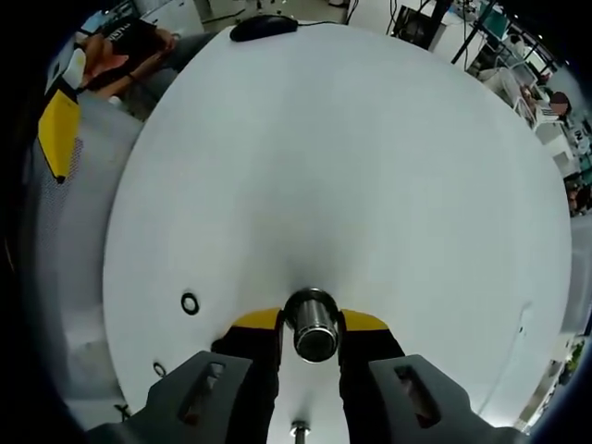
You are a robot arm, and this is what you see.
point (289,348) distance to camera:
13 cm
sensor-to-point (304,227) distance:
14 cm
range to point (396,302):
13 cm
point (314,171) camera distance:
15 cm
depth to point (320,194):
14 cm
